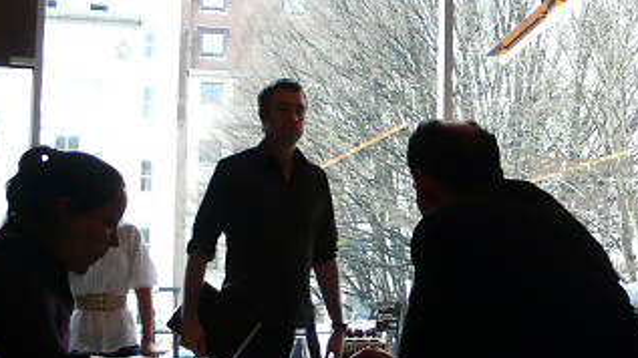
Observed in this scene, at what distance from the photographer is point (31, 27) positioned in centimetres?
627

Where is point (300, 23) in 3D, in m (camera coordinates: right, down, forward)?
(-0.10, -0.92, 7.74)

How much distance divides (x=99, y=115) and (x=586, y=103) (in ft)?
9.66

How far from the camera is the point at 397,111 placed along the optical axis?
7.82 meters

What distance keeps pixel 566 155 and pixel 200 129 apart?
2244mm

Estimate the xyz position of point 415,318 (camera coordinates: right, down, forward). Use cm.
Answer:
(15, 22, 202)

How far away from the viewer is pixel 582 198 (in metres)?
7.91

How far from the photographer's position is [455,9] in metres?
7.95

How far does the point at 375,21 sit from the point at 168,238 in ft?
5.91

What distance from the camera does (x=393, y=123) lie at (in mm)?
7788

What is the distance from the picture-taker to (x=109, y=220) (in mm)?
2734

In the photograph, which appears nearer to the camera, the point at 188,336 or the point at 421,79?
the point at 188,336

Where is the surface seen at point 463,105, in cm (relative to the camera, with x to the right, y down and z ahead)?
(89, -45, 794)

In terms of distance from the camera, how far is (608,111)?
8.00 m

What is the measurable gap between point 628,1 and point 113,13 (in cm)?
321

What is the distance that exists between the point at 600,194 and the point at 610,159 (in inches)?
8.9

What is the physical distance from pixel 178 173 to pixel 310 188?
303cm

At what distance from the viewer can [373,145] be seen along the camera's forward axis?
771 cm

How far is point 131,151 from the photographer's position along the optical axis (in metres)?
7.41
